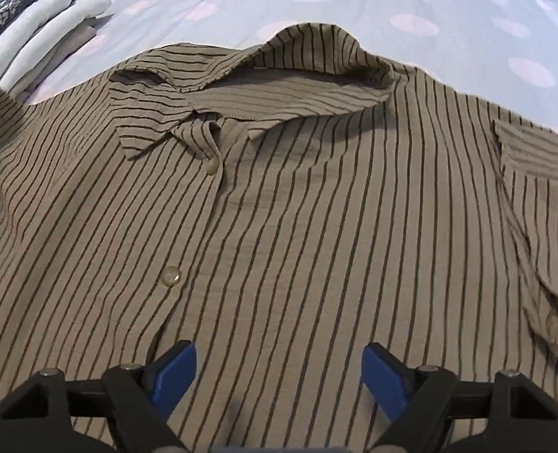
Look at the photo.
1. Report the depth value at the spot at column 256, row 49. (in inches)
Somewhere near 13.2 in.
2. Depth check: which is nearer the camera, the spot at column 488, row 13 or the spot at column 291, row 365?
The spot at column 291, row 365 is closest.
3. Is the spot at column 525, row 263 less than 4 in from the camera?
nope
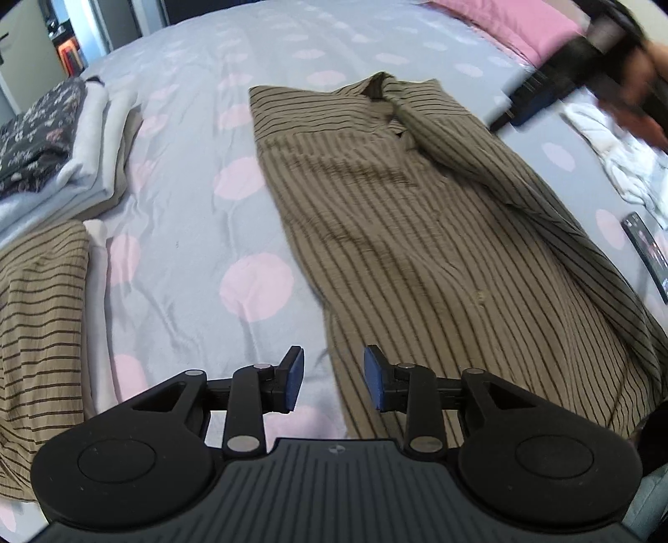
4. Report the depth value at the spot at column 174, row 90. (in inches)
Somewhere near 17.7 in.
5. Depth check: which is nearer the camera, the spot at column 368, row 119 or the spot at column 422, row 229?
The spot at column 422, row 229 is closest.
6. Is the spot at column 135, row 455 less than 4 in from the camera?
yep
